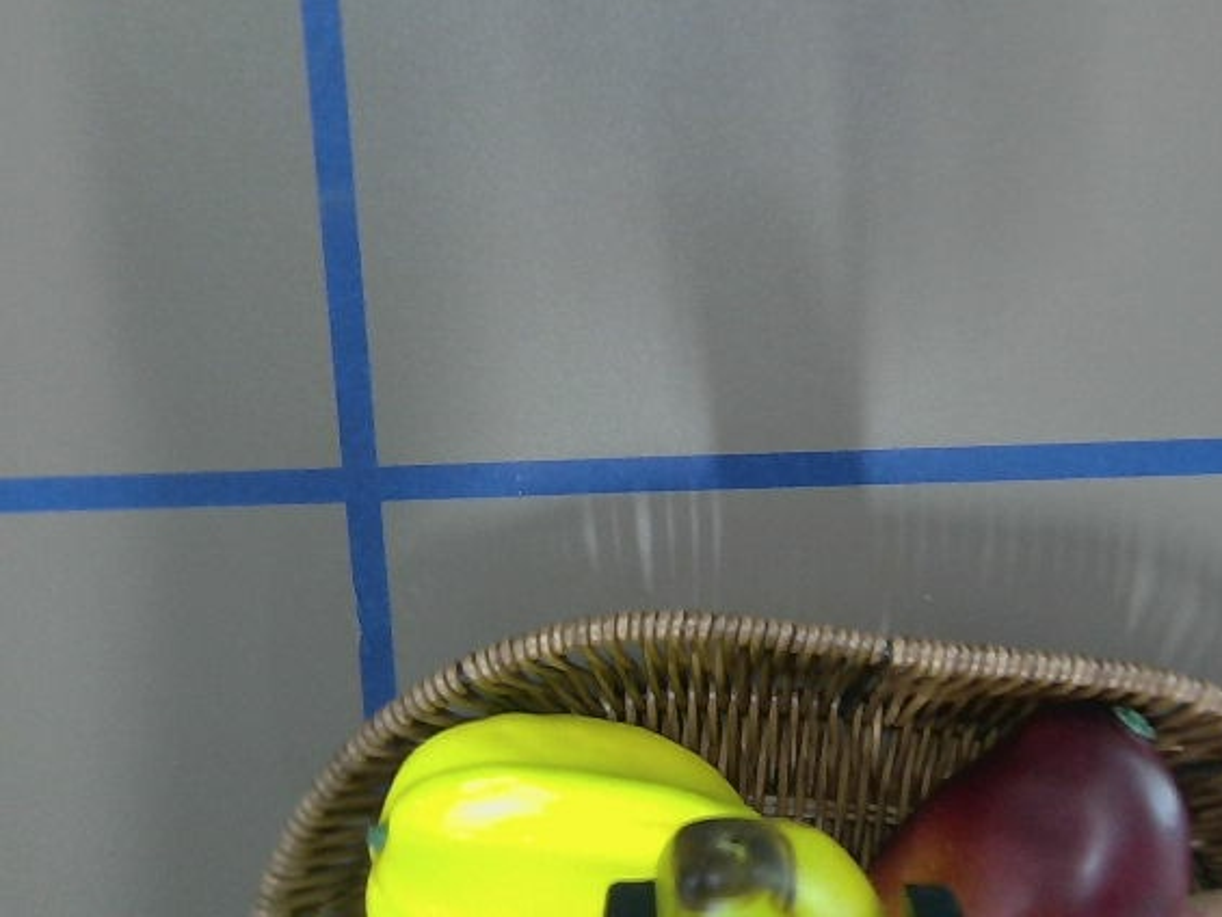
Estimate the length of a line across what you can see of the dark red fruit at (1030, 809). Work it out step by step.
True span ~ 6.0 cm
Opposite edges: (918, 809), (1184, 809)
Span in pixels = 1184 - 918 = 266 px
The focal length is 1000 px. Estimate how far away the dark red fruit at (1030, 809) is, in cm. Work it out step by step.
Distance from the camera = focal length * true span / span in pixels = 1000 * 6.0 / 266 = 22.6 cm
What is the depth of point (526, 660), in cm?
24.5
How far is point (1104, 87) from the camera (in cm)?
25.6
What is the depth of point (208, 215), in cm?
26.6
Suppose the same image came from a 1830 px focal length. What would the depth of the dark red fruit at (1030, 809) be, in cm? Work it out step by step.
Distance from the camera = focal length * true span / span in pixels = 1830 * 6.0 / 266 = 41.3 cm
